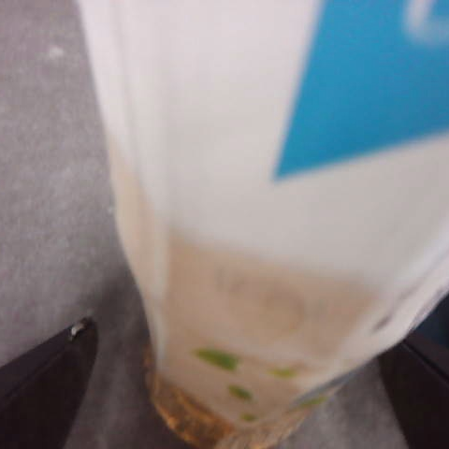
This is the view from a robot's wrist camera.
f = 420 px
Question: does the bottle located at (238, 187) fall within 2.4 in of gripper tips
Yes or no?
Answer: no

